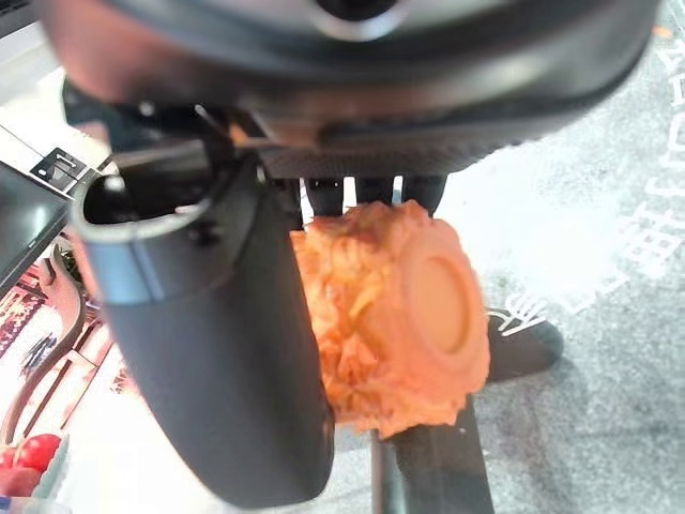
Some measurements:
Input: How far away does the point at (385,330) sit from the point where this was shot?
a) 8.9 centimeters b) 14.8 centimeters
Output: a
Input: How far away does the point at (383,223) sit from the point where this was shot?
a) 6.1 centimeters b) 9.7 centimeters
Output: b
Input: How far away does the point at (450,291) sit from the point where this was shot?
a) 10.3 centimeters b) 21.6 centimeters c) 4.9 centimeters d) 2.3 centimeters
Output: a
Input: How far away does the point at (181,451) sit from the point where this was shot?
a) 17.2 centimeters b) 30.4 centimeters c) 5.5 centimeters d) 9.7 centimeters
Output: c
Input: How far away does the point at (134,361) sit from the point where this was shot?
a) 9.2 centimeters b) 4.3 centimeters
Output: b
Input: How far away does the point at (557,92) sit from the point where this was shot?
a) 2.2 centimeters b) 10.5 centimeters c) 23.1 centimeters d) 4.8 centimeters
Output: d
